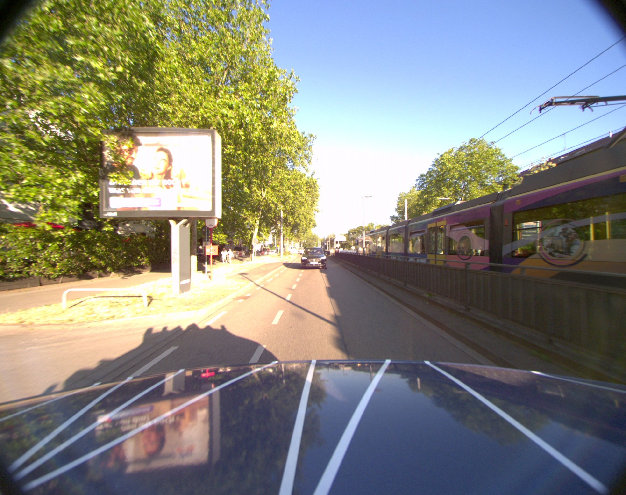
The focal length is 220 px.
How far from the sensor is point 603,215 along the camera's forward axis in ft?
20.0

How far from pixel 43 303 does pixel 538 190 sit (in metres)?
14.4

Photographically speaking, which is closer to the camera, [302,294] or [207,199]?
[207,199]

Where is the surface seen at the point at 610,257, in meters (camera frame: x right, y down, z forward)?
(5.45, 0.14, 4.04)

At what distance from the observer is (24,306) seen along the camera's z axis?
6360 mm

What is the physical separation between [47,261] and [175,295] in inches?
293

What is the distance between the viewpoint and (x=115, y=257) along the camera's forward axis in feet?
39.1

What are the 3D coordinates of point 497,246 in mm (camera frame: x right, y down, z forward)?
(5445, -90, 6522)

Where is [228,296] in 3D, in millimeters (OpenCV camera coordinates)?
(-2943, 1591, 7502)

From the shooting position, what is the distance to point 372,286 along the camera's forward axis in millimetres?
8722

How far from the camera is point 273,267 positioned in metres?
18.2

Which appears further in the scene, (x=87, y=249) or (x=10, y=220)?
(x=10, y=220)

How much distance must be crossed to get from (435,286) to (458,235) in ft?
14.2

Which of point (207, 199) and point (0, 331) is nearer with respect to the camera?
point (0, 331)

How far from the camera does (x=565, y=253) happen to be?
4781 millimetres

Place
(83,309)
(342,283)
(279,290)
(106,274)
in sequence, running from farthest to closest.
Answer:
(106,274)
(342,283)
(279,290)
(83,309)

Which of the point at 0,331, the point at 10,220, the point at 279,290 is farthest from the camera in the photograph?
the point at 10,220

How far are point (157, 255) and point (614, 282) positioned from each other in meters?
20.1

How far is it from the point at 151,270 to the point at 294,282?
454 inches

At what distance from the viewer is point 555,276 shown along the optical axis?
4984mm

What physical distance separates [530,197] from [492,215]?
1.21 meters

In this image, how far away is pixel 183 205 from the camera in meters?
7.03

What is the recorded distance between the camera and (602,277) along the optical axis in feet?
13.6
